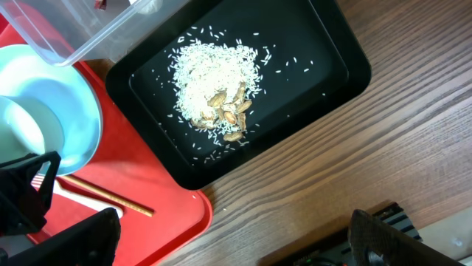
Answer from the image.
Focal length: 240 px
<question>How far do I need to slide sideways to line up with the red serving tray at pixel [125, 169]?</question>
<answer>Left by 166 mm.</answer>
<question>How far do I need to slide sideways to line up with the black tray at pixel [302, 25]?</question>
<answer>Right by 81 mm.</answer>
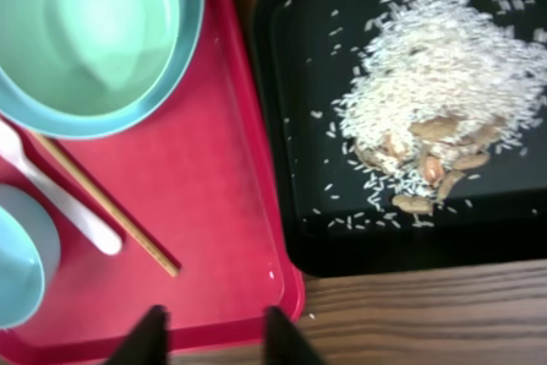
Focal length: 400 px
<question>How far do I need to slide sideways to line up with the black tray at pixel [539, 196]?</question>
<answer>Right by 215 mm.</answer>
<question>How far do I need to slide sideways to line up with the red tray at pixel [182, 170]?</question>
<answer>Left by 25 mm.</answer>
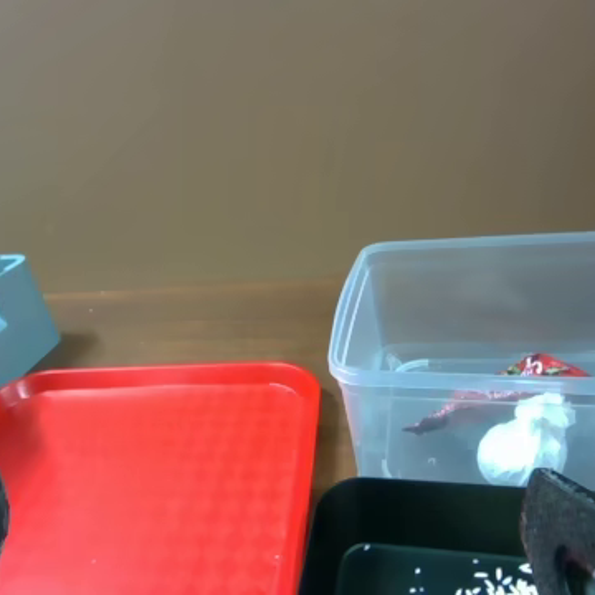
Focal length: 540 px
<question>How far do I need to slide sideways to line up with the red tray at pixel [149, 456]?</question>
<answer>Left by 86 mm.</answer>
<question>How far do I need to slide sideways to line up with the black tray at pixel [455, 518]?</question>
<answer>Right by 100 mm.</answer>
